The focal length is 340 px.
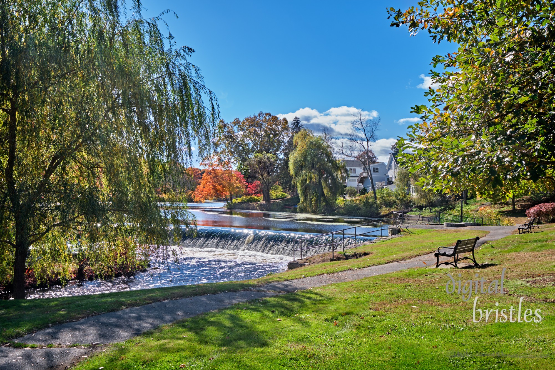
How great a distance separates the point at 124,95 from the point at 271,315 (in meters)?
6.46

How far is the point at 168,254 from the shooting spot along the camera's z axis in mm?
10561

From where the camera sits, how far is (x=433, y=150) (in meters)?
6.44

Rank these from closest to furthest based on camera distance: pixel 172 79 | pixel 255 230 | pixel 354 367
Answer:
1. pixel 354 367
2. pixel 172 79
3. pixel 255 230

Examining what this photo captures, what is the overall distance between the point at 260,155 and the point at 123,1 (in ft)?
153

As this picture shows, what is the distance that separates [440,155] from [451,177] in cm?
45

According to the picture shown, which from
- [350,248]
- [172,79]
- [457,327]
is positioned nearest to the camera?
[457,327]

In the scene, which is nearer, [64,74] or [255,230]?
[64,74]

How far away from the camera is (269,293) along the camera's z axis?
909cm

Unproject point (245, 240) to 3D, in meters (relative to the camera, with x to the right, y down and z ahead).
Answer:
(-2.24, 3.82, 23.90)

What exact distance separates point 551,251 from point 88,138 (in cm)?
1462

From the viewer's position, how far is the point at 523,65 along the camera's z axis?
235 inches

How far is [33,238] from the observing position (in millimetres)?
8786

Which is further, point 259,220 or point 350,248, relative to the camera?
point 259,220

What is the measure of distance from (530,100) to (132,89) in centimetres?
865

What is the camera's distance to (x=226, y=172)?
179ft

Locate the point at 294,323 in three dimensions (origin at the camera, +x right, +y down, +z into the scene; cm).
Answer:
(31, 253, 629)

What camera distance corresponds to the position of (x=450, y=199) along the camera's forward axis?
41.0 meters

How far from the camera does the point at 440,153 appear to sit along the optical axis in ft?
20.5

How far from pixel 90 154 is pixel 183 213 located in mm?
2975

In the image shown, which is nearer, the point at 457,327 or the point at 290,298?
the point at 457,327

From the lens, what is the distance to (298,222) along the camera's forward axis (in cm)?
3344

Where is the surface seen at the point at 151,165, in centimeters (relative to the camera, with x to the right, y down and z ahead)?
(-352, -53, 959)
